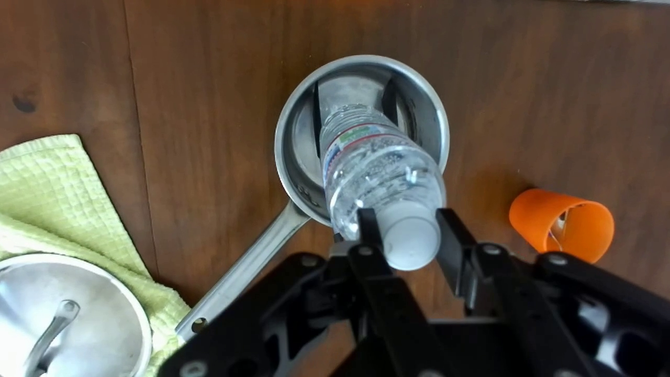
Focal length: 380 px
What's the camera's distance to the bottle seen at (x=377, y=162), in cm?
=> 18.4 cm
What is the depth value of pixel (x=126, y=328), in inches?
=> 16.4 in
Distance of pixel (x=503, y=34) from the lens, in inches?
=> 15.9 in
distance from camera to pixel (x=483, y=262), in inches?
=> 4.7 in
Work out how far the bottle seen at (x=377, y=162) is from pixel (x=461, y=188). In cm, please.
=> 29.1 cm
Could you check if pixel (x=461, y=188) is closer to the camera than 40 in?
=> yes
